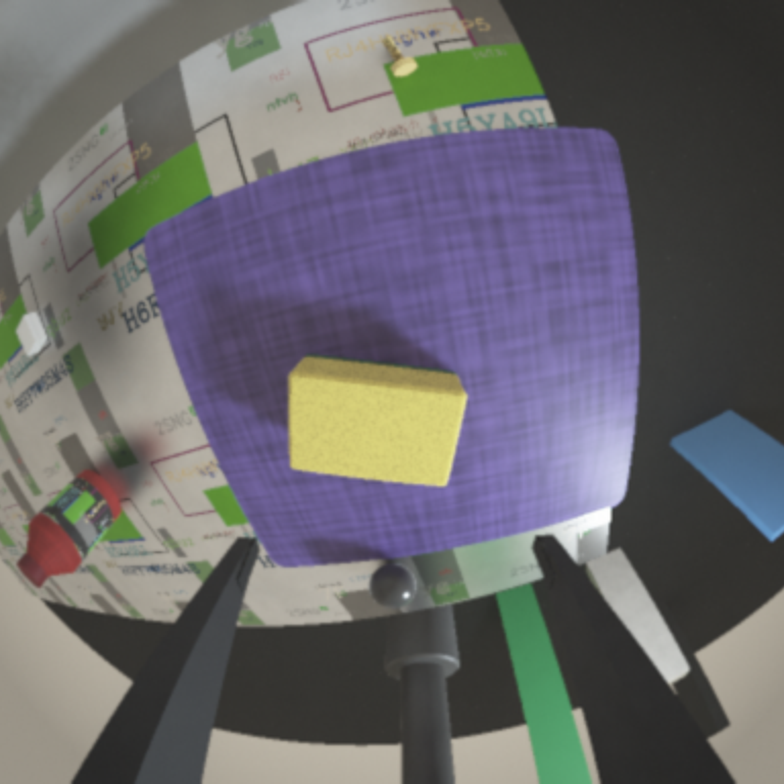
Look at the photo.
Q: in the gripper's frame, how should the end effector translate to align with the bottle? I need it in metres. Positive means left and up.
Answer: (0.283, -0.087)
If we only count the gripper's forward direction, how far is the bottle from the fingertips? I need it in metres.
Answer: 0.057
What is the projected distance from the fingertips to the bolt along the approach direction? I need it in metres.
Answer: 0.108
Estimate the vertical offset, in the gripper frame, from the end-effector axis to the sponge located at (374,419). I need it in metres. Use signs: + is up.
Answer: 0.009
To center the gripper's aim on the spot at (358,307), which vertical direction in the camera picture?
Answer: up
What's the z-distance of the sponge located at (374,419) from the camera? I need it in metres.
Answer: 0.187
Looking at the wrist camera feed, what's the up/down separation between the block located at (31,333) and the gripper's pointing line? I need it in metres. Count up as positive.
Answer: 0.071
Project the fingertip-to-block located at (31,333) vector onto the approach axis: how long is it? I need it in metres.
Answer: 0.111
